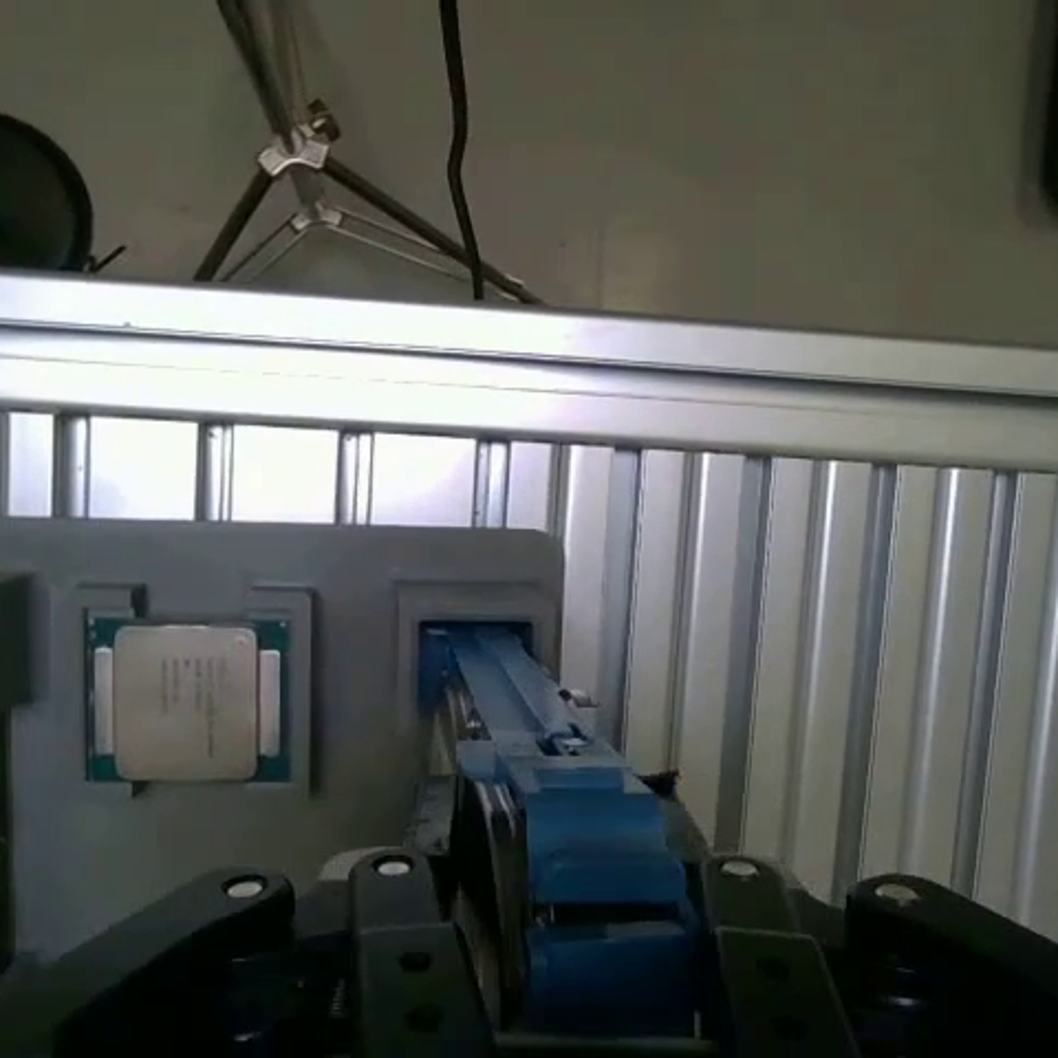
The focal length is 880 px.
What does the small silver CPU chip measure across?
3.7cm
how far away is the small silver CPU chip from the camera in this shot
23.3cm
